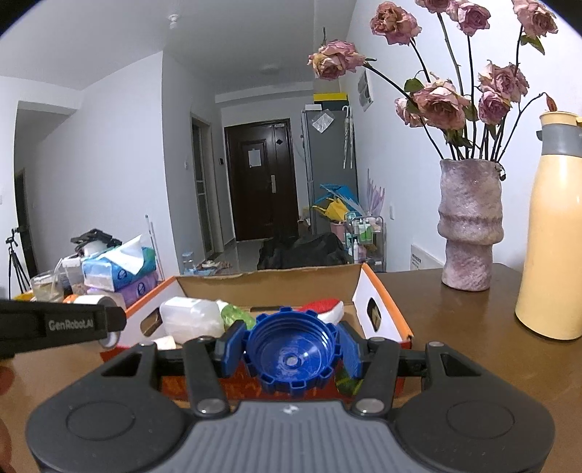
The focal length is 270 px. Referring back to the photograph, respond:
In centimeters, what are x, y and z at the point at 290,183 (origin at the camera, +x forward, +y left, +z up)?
(456.8, 3.3, 136.7)

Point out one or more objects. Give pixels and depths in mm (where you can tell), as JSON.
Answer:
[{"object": "blue cap", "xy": [291, 355], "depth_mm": 136}, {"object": "smooth cream flask", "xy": [553, 255]}]

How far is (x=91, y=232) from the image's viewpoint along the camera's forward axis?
470 mm

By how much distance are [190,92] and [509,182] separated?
12.275 ft

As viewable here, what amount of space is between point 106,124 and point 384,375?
3.483 metres

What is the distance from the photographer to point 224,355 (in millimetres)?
96

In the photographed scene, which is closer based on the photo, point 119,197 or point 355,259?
point 355,259

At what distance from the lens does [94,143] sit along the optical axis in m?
2.320

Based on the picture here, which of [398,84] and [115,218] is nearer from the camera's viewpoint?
[398,84]

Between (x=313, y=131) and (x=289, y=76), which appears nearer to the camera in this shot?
(x=313, y=131)

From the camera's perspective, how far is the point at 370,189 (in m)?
2.282

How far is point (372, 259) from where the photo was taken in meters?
1.999

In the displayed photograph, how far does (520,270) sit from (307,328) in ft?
2.318

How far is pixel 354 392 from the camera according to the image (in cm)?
22.5

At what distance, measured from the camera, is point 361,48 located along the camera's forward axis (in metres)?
1.701

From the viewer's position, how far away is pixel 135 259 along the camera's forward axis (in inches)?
18.18

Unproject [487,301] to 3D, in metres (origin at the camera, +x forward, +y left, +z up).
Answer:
(0.380, -0.342, -0.069)

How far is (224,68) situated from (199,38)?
978 millimetres
